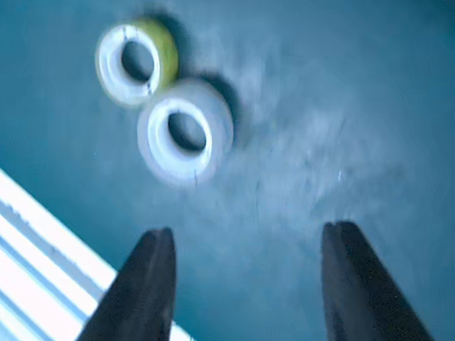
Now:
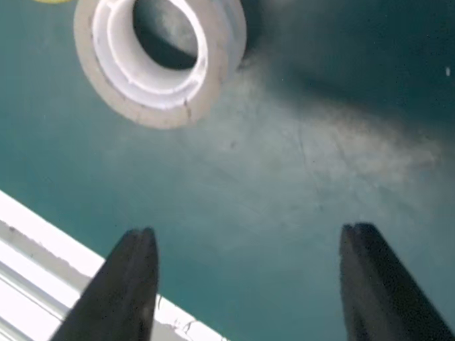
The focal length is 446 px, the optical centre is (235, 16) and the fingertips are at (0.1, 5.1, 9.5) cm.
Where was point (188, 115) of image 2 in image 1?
[195, 183]
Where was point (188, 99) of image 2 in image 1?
[196, 173]
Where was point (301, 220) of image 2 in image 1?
[251, 257]
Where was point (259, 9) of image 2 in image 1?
[241, 125]
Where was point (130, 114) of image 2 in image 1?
[161, 178]
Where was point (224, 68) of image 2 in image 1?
[219, 157]
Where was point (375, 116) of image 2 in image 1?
[299, 197]
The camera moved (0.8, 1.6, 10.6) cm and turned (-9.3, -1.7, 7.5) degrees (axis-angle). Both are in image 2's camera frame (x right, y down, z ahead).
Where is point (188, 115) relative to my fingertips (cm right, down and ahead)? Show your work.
Same point in image 1: (195, 183)
Lens distortion: small
With the camera's turn undone = (195, 183) rotated by (9.3, 1.7, -7.5) degrees = (226, 107)
Disparity in x = 226 − 188 = 38 px
Pixels from centre = 226 − 235 = -9 px
Depth = (focal length × move right − pixels from centre × move ahead) / disparity = (446 × 0.8 − (-9) × 10.6) / 38 = (356.8 − (-95.4)) / 38 = 452.2 / 38 = 11.9 cm
Right of the camera = (x − centre x) × depth / focal length = (188 − 235) × 11.9 / 446 = -1.3 cm
Down from the camera = (y − centre y) × depth / focal length = (115 − 16) × 11.9 / 446 = 2.6 cm
Offset = (right, down, depth) − fingertips = (-1.3, 2.6, 11.9) − (0.1, 5.1, 9.5) = (-1.4, -2.5, 2.4) cm
Between the fingers? no
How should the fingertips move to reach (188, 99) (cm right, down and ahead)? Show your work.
Same point in image 1: (196, 173)
Lens distortion: small
With the camera's turn undone = (196, 173) rotated by (9.3, 1.7, -7.5) degrees = (226, 98)
Disparity in x = 226 − 188 = 38 px
Pixels from centre = 226 − 235 = -9 px
Depth = (focal length × move right − pixels from centre × move ahead) / disparity = (446 × 0.8 − (-9) × 10.6) / 38 = (356.8 − (-95.4)) / 38 = 452.2 / 38 = 11.9 cm
Right of the camera = (x − centre x) × depth / focal length = (188 − 235) × 11.9 / 446 = -1.3 cm
Down from the camera = (y − centre y) × depth / focal length = (99 − 16) × 11.9 / 446 = 2.2 cm
Offset = (right, down, depth) − fingertips = (-1.3, 2.2, 11.9) − (0.1, 5.1, 9.5) = (-1.4, -2.9, 2.4) cm
Between the fingers? no
